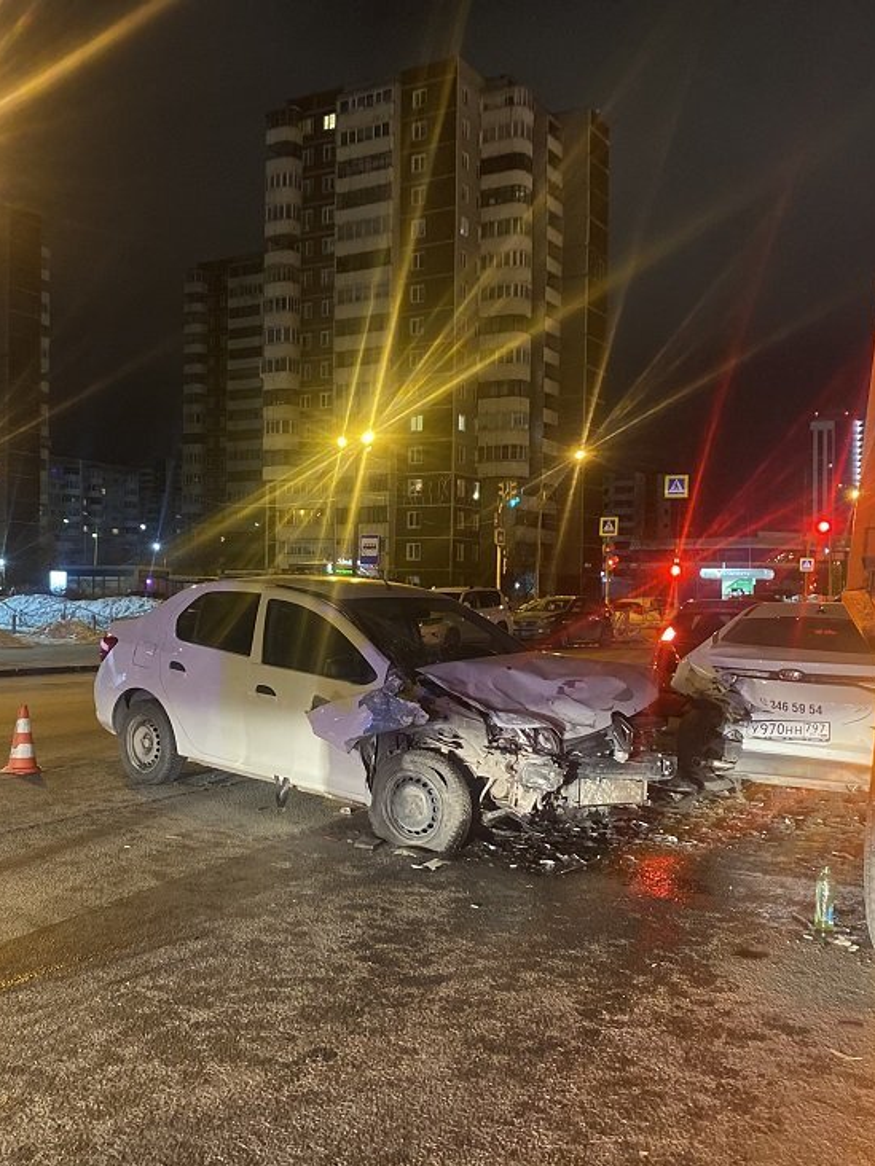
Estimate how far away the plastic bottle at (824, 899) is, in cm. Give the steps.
Opposite edges: (824, 867), (823, 932)
Real span ~ 34.1 cm
Span in pixels = sqrt((824 - 823)**2 + (932 - 867)**2) = 65 px
Focal length ~ 1100 px
Distance from the camera = focal length * real span / span in pixels = 1100 * 34.1 / 65 = 577.1 cm
